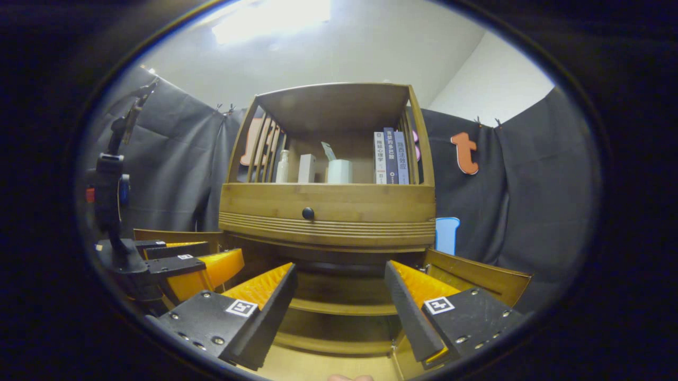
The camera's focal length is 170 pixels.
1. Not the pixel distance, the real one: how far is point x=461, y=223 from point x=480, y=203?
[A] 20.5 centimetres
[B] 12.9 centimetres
A
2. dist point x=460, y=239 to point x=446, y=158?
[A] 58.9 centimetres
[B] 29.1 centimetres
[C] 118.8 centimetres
A
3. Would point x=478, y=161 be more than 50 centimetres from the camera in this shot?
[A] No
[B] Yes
B
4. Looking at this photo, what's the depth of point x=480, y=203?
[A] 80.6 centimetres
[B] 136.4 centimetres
A
